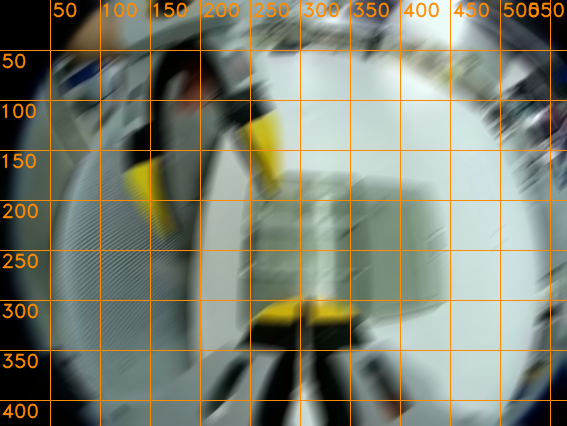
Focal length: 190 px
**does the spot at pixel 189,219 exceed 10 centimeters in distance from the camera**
yep

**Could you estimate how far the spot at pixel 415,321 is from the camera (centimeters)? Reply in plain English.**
The camera is 19.2 centimeters from the spot at pixel 415,321.

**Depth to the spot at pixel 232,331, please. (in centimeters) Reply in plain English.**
Maybe 18.5 centimeters.

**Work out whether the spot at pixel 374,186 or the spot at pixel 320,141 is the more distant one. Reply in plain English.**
The spot at pixel 320,141, by depth.

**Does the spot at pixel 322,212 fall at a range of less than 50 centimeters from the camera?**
yep

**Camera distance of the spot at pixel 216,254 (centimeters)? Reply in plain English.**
The spot at pixel 216,254 sits about 21.8 centimeters away.

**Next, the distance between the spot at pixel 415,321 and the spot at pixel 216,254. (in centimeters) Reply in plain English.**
The distance is about 28.5 centimeters.

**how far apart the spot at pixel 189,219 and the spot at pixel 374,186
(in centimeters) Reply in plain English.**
The distance is about 26.1 centimeters.

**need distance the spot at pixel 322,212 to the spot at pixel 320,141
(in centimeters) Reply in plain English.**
Around 12.7 centimeters.

